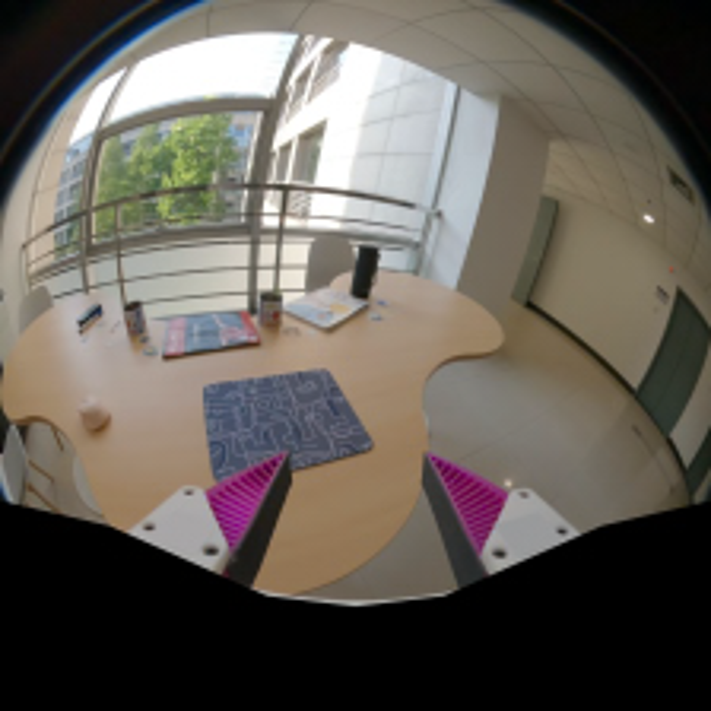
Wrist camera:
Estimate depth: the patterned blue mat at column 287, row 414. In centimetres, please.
53.5
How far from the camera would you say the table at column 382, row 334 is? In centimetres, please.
87.8
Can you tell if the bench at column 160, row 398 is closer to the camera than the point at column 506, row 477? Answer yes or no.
yes
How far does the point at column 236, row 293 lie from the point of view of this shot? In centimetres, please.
204.9
